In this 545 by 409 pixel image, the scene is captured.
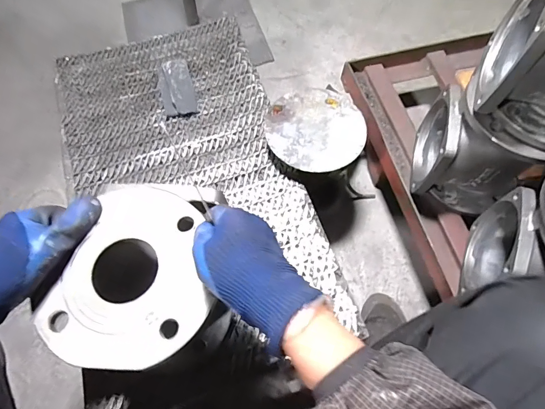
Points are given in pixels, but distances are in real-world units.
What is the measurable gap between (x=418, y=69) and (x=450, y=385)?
0.800 meters

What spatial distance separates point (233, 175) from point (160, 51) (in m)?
0.329

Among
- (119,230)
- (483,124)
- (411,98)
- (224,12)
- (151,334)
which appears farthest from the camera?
(224,12)

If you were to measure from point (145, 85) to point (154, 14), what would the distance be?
47.2 cm

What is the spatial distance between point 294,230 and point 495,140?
0.313 m

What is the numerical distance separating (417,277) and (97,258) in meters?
0.638

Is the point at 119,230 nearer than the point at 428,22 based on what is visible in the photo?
Yes

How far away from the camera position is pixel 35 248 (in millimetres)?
308

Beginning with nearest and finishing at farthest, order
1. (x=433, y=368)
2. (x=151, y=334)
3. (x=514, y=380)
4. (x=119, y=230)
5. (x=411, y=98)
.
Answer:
(x=433, y=368), (x=514, y=380), (x=151, y=334), (x=119, y=230), (x=411, y=98)

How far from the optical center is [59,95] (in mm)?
667

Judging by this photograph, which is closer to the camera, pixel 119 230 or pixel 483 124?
pixel 119 230

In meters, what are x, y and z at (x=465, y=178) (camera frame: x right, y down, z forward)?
(0.318, -0.043, 0.620)

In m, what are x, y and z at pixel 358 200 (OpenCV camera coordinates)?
(0.189, -0.008, 0.820)

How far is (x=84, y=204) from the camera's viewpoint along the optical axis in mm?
359

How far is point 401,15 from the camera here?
1075 millimetres

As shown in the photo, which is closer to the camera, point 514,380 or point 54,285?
point 514,380

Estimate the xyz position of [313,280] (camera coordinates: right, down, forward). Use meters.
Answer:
(0.060, 0.112, 0.541)

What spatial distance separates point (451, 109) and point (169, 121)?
47.3 centimetres

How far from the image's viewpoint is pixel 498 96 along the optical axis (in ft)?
1.513

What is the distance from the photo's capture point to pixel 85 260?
345mm

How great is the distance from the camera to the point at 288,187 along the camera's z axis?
2.006 ft

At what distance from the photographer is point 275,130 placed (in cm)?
60.4

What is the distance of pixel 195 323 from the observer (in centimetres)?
32.4
